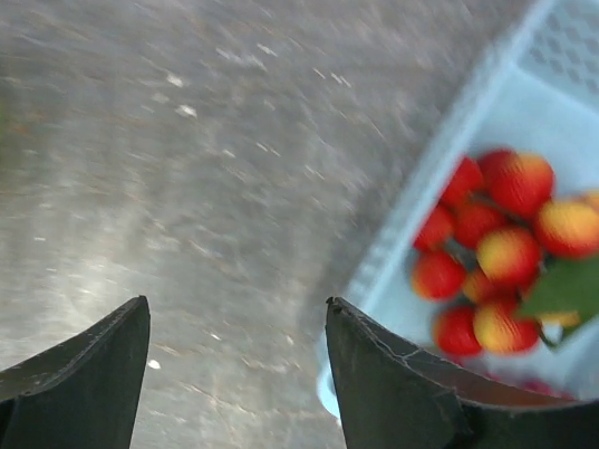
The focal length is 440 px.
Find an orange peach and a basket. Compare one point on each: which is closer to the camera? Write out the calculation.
Orange peach: pixel (566, 223), depth ≈ 25.9 cm
Basket: pixel (528, 96), depth ≈ 32.9 cm
Compare the depths: 25.9 < 32.9
Answer: orange peach
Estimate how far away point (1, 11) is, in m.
0.333
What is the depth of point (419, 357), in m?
0.092
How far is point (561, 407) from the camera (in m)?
0.043
